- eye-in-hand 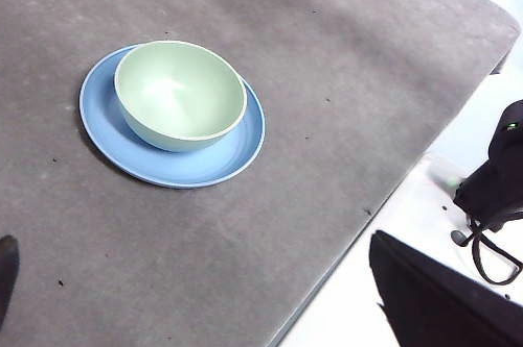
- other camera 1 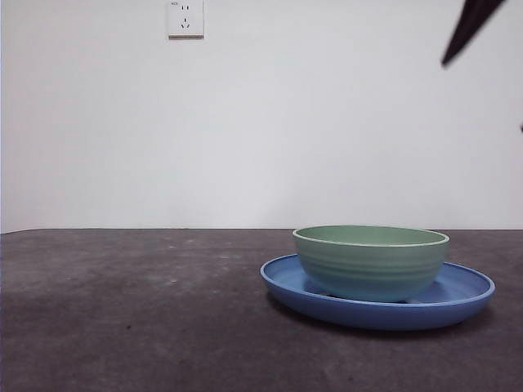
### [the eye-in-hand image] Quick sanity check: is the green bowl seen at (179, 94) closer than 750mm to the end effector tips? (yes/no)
yes

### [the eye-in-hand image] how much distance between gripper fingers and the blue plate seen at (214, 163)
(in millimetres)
368mm

